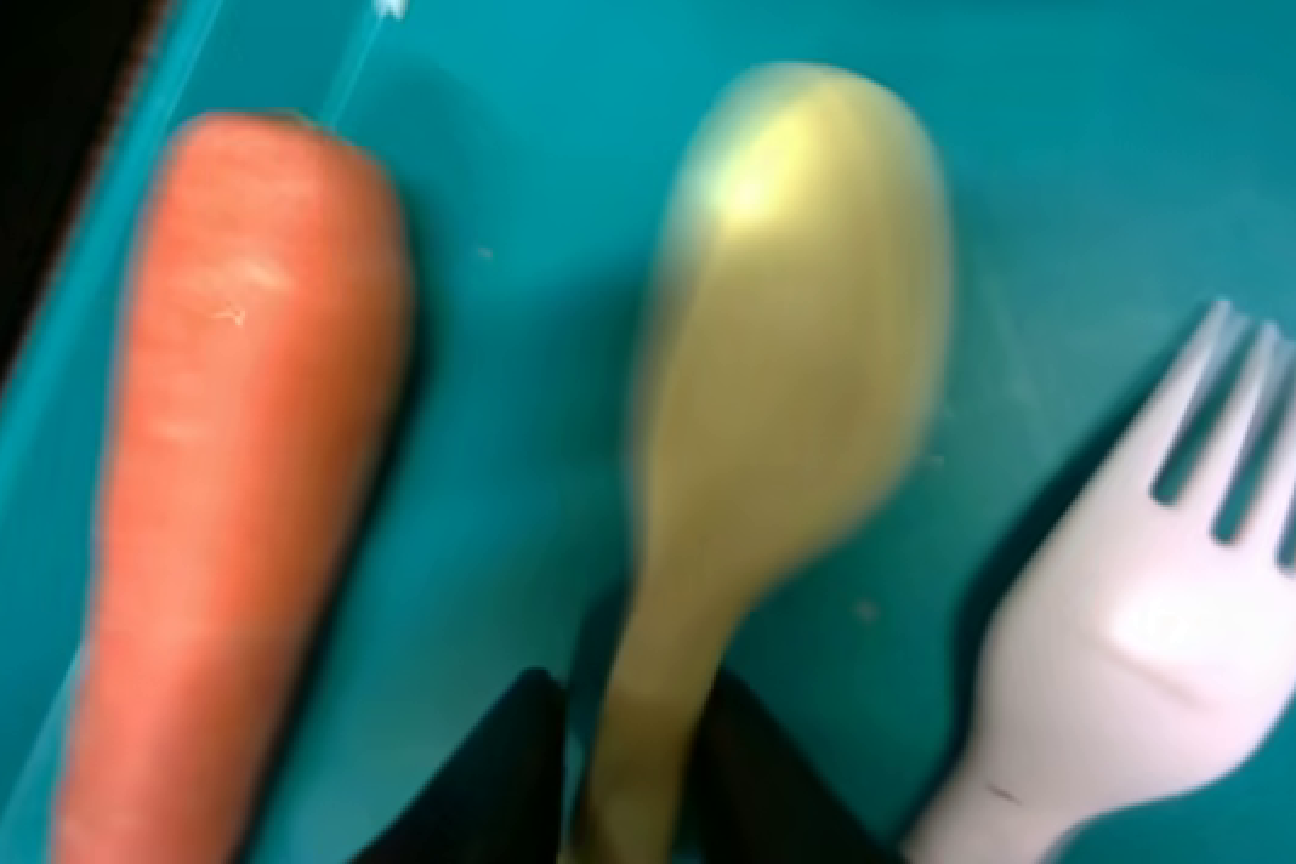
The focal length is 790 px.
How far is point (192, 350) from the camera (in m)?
0.085
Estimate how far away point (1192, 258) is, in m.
0.085
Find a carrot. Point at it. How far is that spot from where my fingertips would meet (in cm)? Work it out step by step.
Where the fingertips would meet: pixel (625, 711), depth: about 9.5 cm
Carrot: pixel (258, 377), depth: about 8.5 cm
Forward = object depth - fingertip depth = 8.5 - 9.5 = -1.0 cm
Right of the fingertips: about -4.0 cm
Down from the fingertips: about -4.0 cm
Distance = sqrt(forward^2 + right^2 + down^2) = sqrt((-1.0)^2 + (-4.0)^2 + (-4.0)^2) = 5.7 cm
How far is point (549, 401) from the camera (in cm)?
9.9
